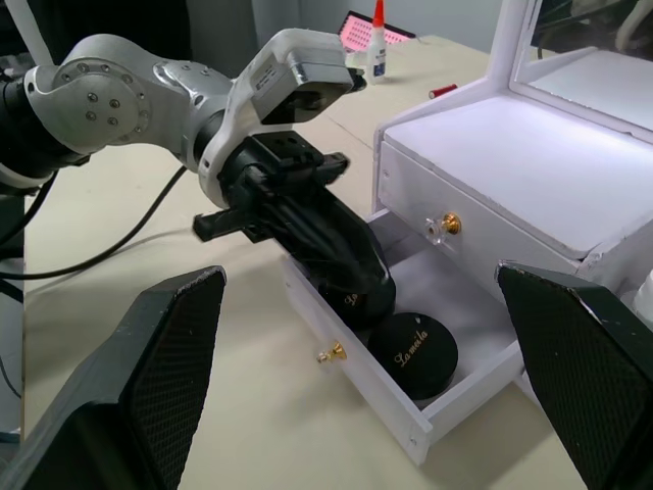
From the viewpoint of this photo, the spot at pixel (608,246) is 192 millimeters away.
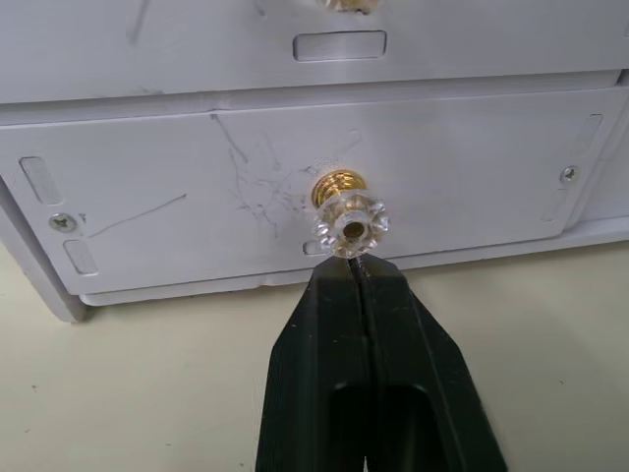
From the viewpoint of this photo, the spot at pixel (207,86) is 80 millimeters away.
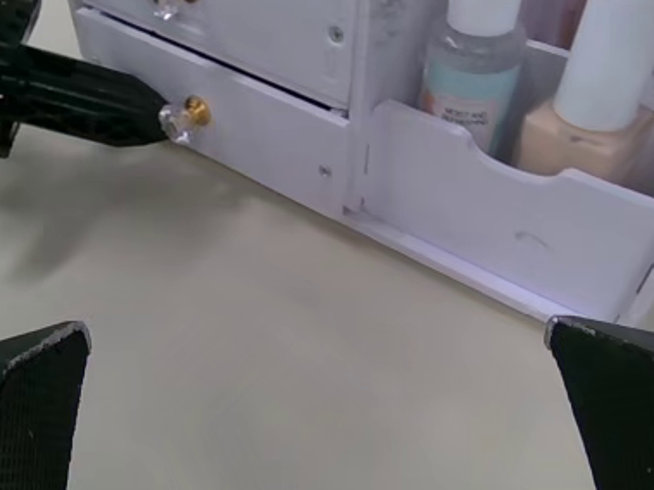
From the viewpoint of this photo, the spot at pixel (361,363) is 255 millimeters away.
